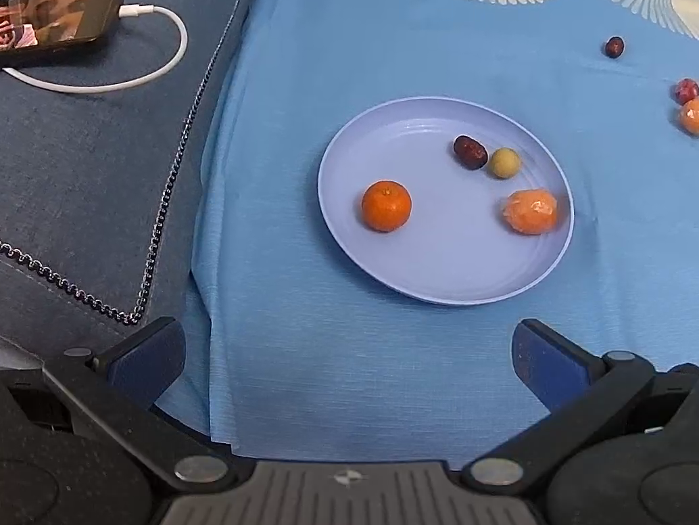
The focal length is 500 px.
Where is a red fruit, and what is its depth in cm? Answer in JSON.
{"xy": [687, 89], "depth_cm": 46.8}
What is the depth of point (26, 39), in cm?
24.7
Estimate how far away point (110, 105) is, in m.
0.27
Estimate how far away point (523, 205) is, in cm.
36.2
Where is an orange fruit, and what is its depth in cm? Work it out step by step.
Pixel: (387, 202)
Endpoints: (386, 180), (386, 232)
Size in the image = 232 − 180 = 52 px
Physical size ≈ 3.7 cm
Depth = focal length × physical size / size in the image = 500 × 3.7 / 52 = 35.6 cm
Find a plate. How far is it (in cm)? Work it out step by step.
Pixel: (454, 254)
Endpoints: (323, 154), (566, 247)
Size in the image = √((566 − 323)² + (247 − 154)²) = 260 px
Physical size ≈ 19.7 cm
Depth = focal length × physical size / size in the image = 500 × 19.7 / 260 = 37.9 cm
